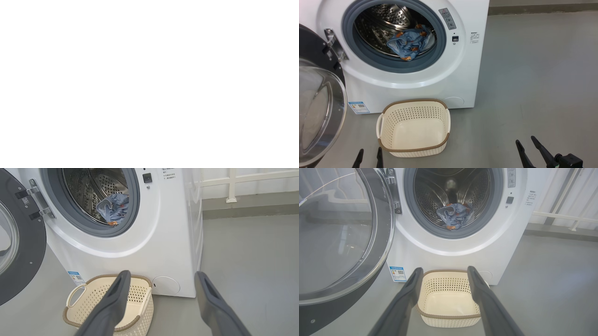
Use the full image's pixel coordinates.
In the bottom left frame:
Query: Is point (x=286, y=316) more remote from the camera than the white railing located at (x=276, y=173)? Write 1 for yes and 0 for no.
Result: 0
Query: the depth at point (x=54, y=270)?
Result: 104.5 centimetres
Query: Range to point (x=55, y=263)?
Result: 111.3 centimetres
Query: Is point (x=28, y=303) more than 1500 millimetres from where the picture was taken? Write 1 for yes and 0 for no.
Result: 0
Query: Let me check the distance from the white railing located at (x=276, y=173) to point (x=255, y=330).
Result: 99.9 centimetres
